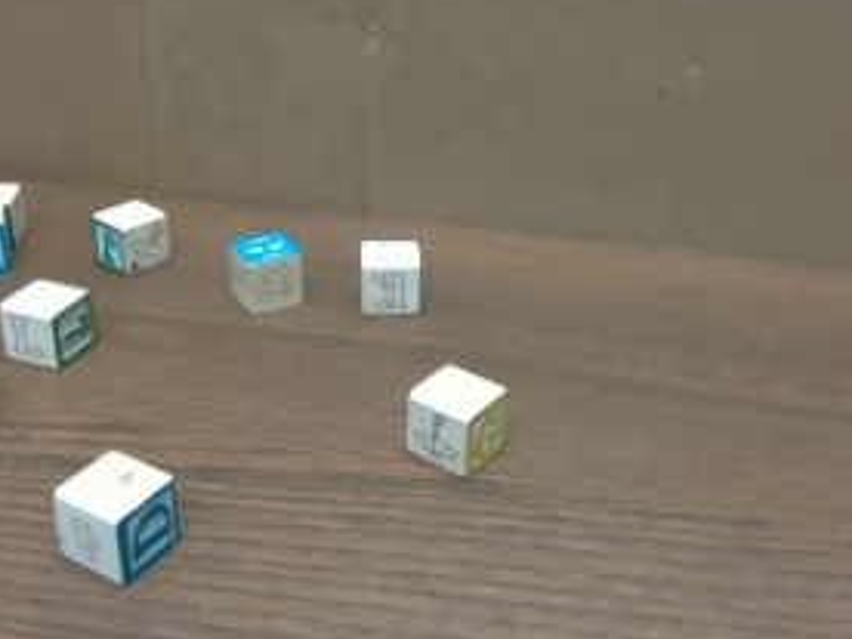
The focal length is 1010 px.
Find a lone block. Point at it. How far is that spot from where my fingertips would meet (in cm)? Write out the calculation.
Where the fingertips would meet: pixel (424, 629), depth ≈ 9.5 cm
Lone block: pixel (115, 520), depth ≈ 33.6 cm
Forward = object depth - fingertip depth = 33.6 - 9.5 = 24.1 cm
Right of the fingertips ≈ -10.4 cm
Down from the fingertips ≈ 5.2 cm
Straight-line distance = √(forward² + right² + down²) = √(24.1² + (-10.4)² + 5.2²) = 26.8 cm
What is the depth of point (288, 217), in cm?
65.0
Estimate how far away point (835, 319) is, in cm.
54.1
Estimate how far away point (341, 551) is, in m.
0.37
